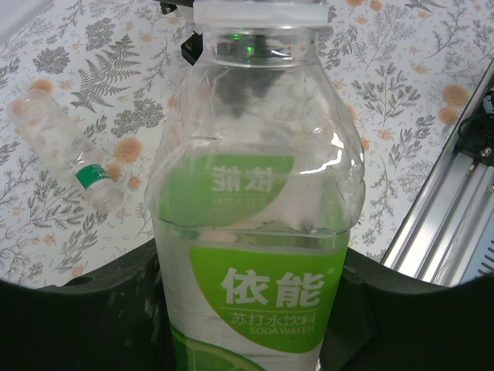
Is the labelled bottle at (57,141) wider than a width of 14 centimetres?
(a) No
(b) Yes
Answer: a
the spot where the labelled bottle at (57,141) is: what camera-relative move (left/right, up/down, forward/back) gets the green label at (89,174) there?
(a) 4.7 centimetres right; 4.4 centimetres up; 0.8 centimetres forward
(b) 4.7 centimetres right; 4.4 centimetres down; 0.8 centimetres forward
(c) 4.7 centimetres left; 4.4 centimetres down; 0.8 centimetres forward
(d) 4.7 centimetres left; 4.4 centimetres up; 0.8 centimetres forward
Answer: d
